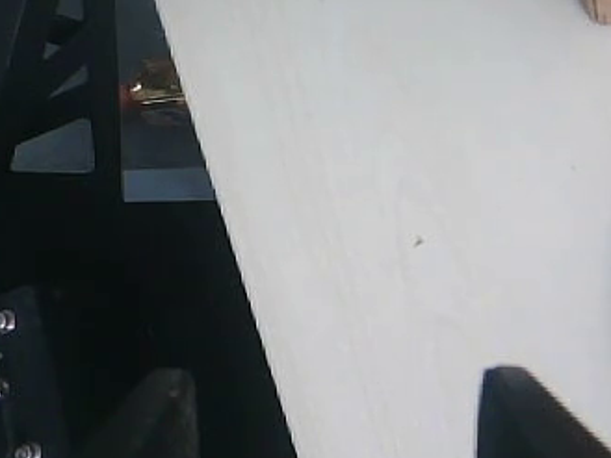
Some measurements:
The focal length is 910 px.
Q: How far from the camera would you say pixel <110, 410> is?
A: 36.3 cm
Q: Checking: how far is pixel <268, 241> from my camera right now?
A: 35.4 cm
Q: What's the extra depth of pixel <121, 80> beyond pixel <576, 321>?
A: 18.7 cm
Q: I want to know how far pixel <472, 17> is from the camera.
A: 34.2 cm
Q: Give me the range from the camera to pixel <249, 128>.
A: 36.5 cm
